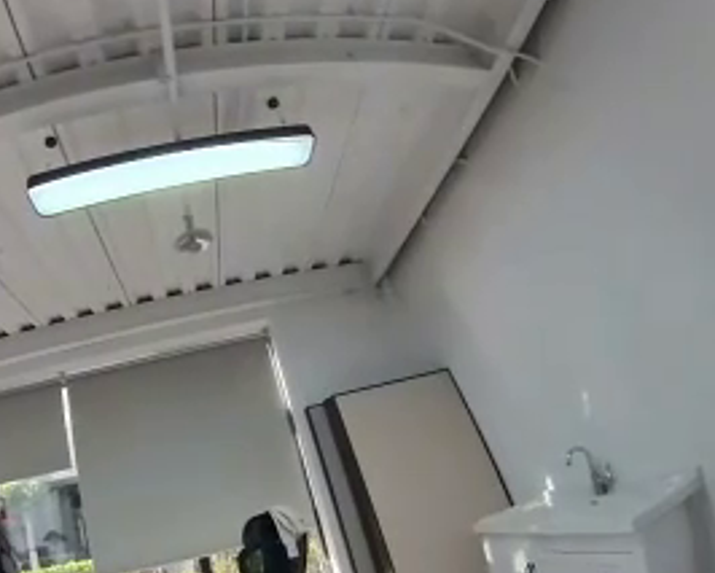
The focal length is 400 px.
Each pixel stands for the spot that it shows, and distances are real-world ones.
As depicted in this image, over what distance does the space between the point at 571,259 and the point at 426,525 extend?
1680 millimetres

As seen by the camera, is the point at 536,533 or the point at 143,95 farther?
the point at 536,533

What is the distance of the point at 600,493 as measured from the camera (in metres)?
1.782

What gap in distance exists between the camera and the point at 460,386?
2.915m

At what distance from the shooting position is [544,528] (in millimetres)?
1572

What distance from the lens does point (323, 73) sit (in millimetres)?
1723

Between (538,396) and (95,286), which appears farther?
(95,286)

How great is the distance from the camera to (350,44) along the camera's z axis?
1.811 meters

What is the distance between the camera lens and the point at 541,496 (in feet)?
7.243

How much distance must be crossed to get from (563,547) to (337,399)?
1.626 m

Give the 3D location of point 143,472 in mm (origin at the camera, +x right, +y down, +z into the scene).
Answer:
(-1569, 1345, 2499)

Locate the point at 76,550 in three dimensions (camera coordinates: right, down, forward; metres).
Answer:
(-2.023, 1.880, 2.065)

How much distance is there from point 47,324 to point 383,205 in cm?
274.1

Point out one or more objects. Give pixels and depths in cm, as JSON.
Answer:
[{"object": "cabinet", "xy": [598, 566], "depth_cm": 130.5}]

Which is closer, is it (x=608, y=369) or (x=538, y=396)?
(x=608, y=369)

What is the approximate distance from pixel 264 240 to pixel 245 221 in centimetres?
28.3

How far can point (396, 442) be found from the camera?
2.552 meters

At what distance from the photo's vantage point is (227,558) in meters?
2.399
